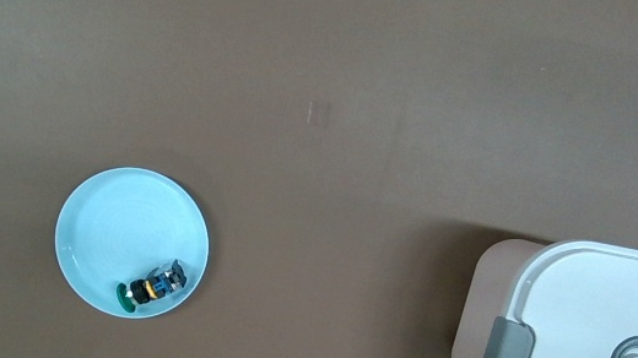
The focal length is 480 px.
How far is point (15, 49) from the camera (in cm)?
55.7
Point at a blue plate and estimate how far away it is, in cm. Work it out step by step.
Location: (111, 228)
Endpoints: (54, 242), (209, 242)
Apparent size = 209 - 54 = 155 px
True size ~ 18.9 cm
Distance = focal length * true size / apparent size = 480 * 18.9 / 155 = 58.5 cm
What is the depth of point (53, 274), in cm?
59.6
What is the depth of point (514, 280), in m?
0.437
